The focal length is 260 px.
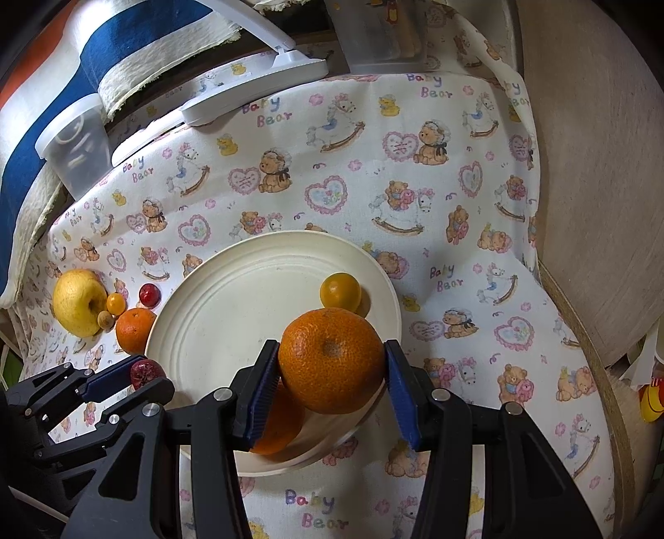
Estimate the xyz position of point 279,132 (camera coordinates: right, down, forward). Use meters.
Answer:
(-0.041, -0.114, 0.171)

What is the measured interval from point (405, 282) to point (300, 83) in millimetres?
192

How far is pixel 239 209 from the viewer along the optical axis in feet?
0.696

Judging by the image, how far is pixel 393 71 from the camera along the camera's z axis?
15.1 centimetres

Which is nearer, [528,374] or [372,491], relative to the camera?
[372,491]

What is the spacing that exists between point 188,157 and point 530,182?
0.959 feet

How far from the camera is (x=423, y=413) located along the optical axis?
0.069 meters

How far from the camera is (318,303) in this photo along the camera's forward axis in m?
0.189

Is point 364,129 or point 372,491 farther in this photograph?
point 364,129

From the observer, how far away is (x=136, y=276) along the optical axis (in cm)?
24.2

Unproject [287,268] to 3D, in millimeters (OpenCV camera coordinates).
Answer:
(-38, -10, 220)

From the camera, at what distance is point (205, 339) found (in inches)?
7.37

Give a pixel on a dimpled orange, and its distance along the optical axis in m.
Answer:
(331, 361), 0.097 m

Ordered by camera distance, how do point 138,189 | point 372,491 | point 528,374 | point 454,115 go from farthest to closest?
point 138,189, point 454,115, point 528,374, point 372,491

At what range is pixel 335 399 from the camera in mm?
95

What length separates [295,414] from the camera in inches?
4.54

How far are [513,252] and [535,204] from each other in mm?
66

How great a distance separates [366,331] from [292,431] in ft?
0.215
